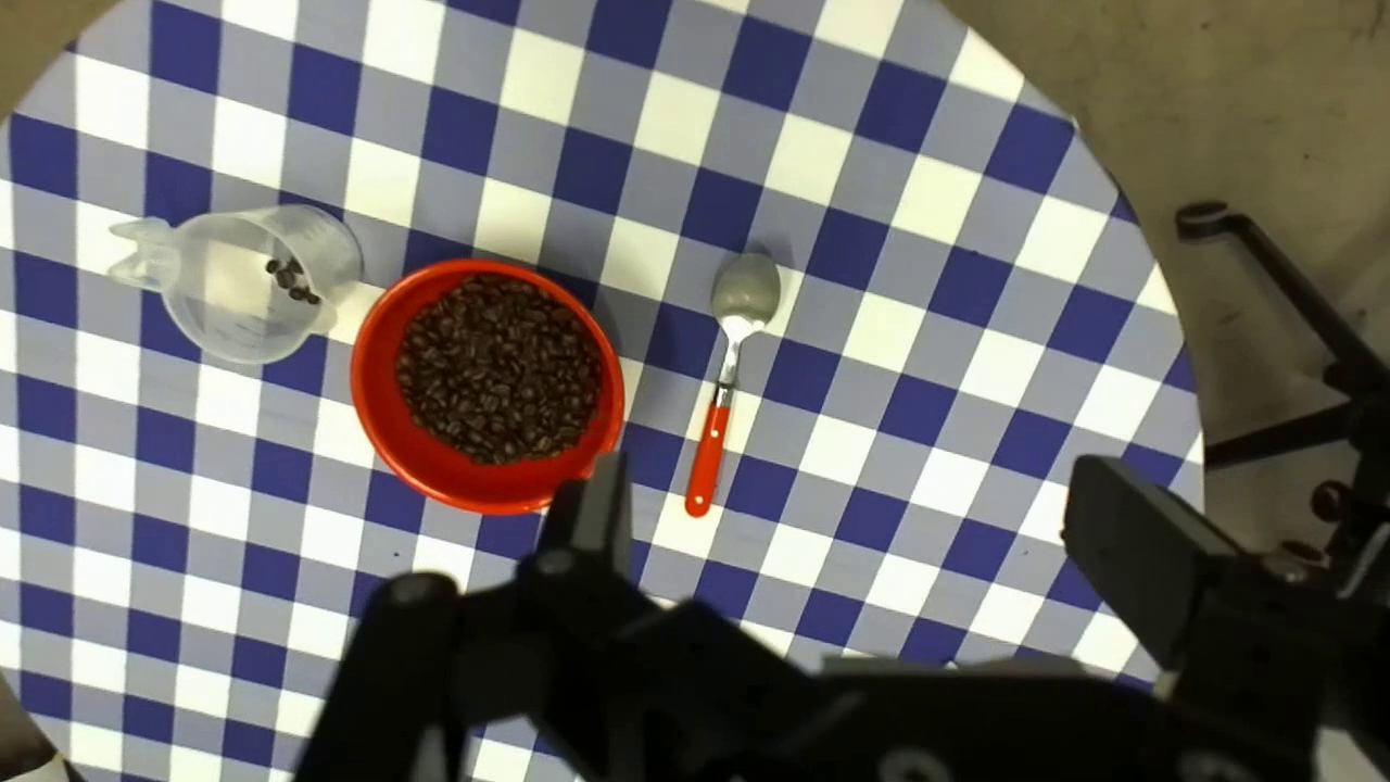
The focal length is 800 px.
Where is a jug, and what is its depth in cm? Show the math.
Location: (327, 244)
Endpoints: (231, 212), (243, 365)
Span in the image = sqrt((243 - 231)^2 + (365 - 212)^2) = 153 px
Real span: about 9.1 cm
Depth = focal length * real span / span in the image = 800 * 9.1 / 153 = 47.6 cm
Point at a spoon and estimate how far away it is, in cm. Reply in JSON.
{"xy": [709, 451], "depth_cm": 53.3}
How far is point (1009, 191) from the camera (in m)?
0.47
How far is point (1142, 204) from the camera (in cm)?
119.6
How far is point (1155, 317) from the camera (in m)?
0.50
